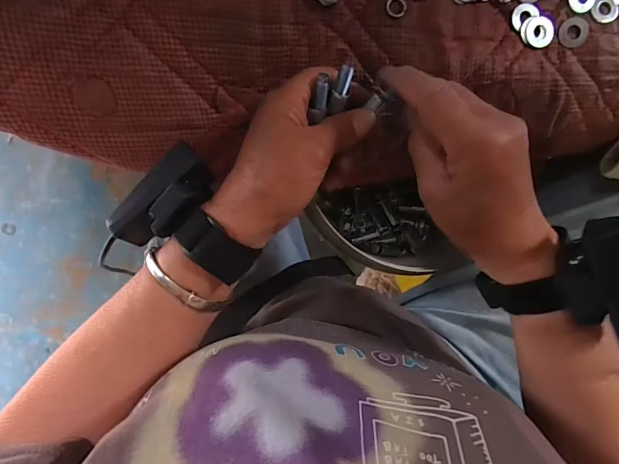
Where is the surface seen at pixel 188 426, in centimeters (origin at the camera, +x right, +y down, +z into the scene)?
(-5.7, 9.1, 18.5)

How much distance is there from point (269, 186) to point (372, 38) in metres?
0.14

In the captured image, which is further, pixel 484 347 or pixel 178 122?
pixel 484 347

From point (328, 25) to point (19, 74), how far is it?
0.647 feet

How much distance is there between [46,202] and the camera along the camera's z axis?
0.71 metres

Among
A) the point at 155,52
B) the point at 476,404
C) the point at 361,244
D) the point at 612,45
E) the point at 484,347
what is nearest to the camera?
the point at 476,404

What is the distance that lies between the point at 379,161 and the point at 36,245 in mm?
687

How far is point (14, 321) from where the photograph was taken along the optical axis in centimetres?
72.2

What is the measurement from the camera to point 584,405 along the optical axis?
233mm

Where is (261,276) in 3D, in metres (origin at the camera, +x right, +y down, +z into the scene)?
(-0.045, 0.041, 0.359)

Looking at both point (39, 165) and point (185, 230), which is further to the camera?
point (39, 165)

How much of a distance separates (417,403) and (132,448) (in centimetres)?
14.2

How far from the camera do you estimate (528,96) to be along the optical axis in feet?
0.94

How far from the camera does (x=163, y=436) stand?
0.18 m

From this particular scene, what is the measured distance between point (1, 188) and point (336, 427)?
2.501 feet

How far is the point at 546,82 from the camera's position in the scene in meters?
0.29

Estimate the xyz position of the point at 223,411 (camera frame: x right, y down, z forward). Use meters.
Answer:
(-0.041, 0.085, 0.185)

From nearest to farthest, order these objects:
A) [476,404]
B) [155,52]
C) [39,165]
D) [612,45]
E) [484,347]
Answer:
1. [476,404]
2. [155,52]
3. [612,45]
4. [484,347]
5. [39,165]

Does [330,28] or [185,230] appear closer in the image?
[185,230]

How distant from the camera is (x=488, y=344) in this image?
373 mm

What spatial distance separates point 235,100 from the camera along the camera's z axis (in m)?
0.28

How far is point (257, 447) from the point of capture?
0.563ft
